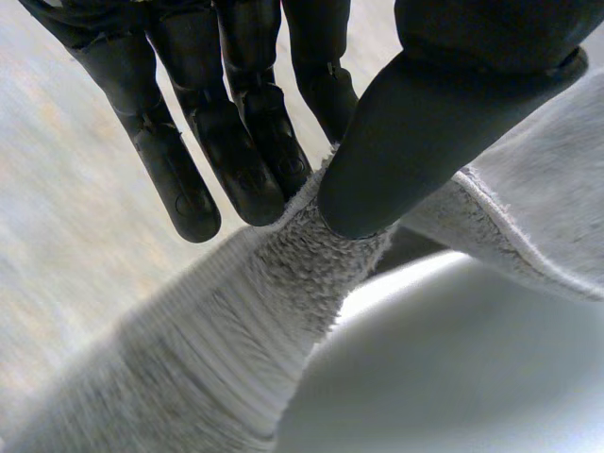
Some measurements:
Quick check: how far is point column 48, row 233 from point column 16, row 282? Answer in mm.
The Euclidean distance from point column 48, row 233 to point column 16, row 282 measures 81 mm.
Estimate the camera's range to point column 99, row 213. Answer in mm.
The z-distance from the camera to point column 99, row 213 is 559 mm.
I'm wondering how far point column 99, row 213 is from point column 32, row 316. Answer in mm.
The distance separating point column 32, row 316 and point column 99, row 213 is roughly 175 mm.
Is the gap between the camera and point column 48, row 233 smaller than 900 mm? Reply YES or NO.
YES
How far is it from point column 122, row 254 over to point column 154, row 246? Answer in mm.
From point column 122, row 254 to point column 154, row 246 it is 48 mm.
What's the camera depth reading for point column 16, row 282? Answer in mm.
In camera coordinates, point column 16, row 282 has a depth of 527 mm.
